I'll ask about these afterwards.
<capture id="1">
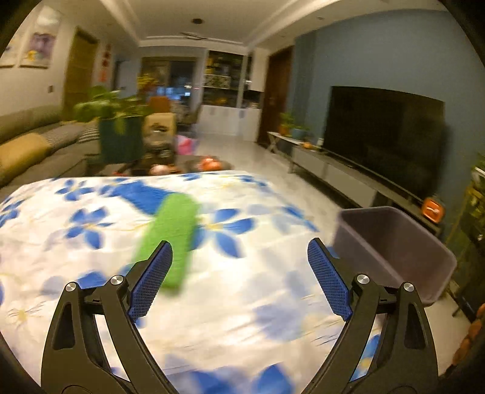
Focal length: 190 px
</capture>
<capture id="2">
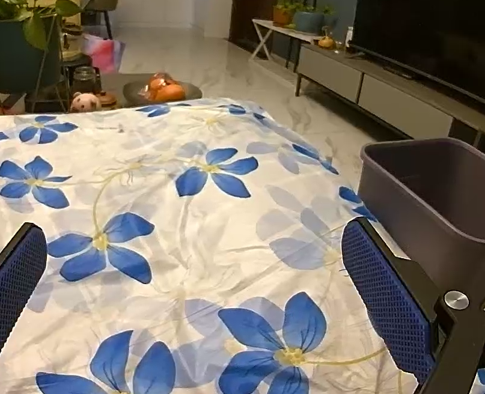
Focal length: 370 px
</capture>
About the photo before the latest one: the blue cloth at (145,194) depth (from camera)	31.8cm.
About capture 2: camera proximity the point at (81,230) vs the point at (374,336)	The point at (374,336).
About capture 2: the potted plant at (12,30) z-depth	51.7cm.
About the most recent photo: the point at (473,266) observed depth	31.2cm.
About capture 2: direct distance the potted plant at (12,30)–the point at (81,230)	46.7cm.
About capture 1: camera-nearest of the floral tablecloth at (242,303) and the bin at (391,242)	The floral tablecloth.
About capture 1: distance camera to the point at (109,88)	285.6cm.
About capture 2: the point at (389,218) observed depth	41.3cm.
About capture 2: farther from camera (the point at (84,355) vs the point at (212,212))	The point at (212,212).
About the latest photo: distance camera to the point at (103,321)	24.8cm.
